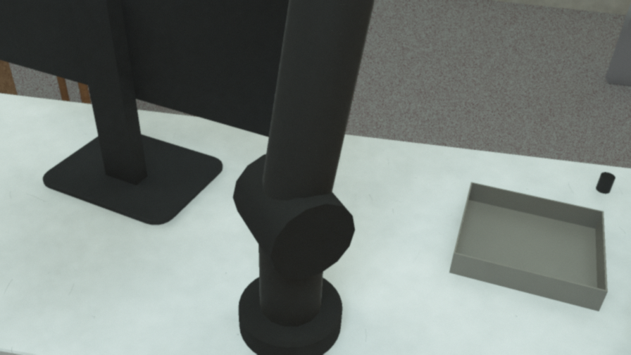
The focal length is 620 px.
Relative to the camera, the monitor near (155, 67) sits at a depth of 787 mm.
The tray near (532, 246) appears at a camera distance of 823 mm.
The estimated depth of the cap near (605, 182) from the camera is 917 mm.
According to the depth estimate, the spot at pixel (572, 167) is 982 mm from the camera.
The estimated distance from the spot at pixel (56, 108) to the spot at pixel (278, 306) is 642 mm.
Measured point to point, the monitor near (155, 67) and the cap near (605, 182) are 659 mm apart.
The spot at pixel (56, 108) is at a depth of 1071 mm.
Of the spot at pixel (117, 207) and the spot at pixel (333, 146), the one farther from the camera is the spot at pixel (117, 207).
